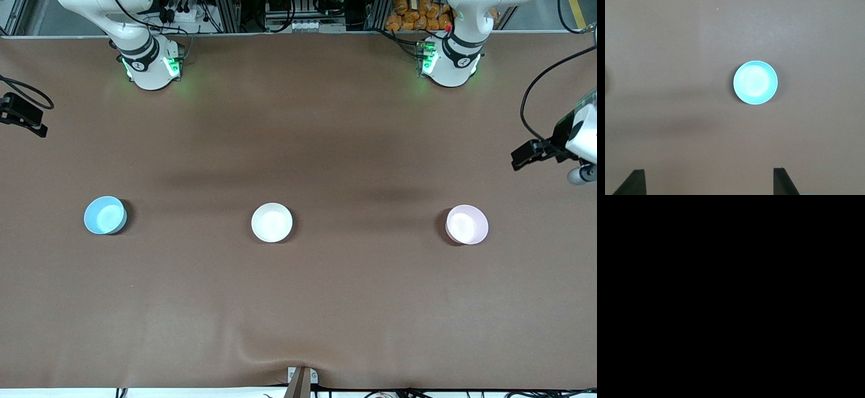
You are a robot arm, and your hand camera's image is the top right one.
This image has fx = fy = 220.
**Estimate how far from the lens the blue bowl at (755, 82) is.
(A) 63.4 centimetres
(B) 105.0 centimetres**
A

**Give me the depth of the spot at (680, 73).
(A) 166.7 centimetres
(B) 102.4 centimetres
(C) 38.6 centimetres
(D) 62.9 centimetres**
D

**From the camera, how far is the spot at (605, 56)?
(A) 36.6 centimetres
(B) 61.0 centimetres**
B

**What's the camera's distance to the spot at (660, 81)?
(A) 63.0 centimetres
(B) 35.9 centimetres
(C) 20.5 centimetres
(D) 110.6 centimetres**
A

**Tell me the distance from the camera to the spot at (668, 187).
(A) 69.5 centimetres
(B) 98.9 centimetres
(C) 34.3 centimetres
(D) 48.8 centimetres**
A

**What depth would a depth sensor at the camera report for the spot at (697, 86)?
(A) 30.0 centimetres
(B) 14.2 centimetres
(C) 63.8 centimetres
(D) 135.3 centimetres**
C

